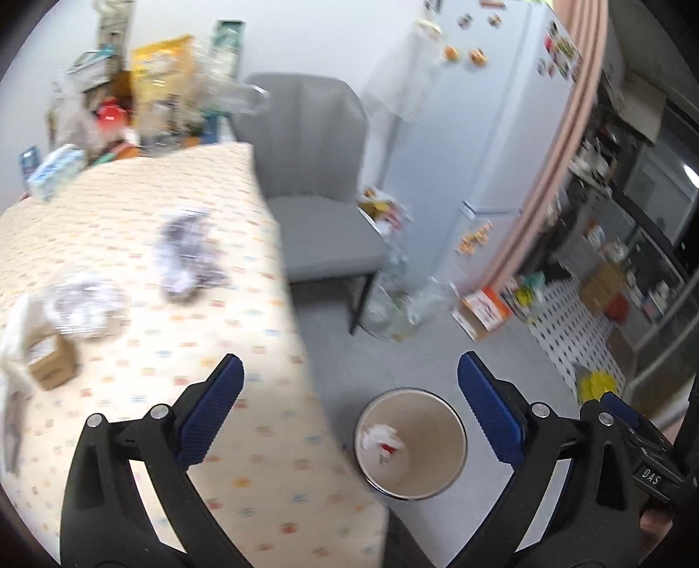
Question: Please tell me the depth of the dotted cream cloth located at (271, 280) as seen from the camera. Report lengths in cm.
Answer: 24.3 centimetres

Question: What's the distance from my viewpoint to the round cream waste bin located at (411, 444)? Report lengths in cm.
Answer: 61.7 centimetres

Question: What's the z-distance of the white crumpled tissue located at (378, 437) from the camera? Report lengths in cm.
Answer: 63.0 centimetres

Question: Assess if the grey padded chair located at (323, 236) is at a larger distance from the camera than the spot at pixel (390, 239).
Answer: No

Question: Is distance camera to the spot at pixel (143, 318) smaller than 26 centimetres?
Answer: Yes

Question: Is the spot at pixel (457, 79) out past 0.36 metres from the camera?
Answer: Yes

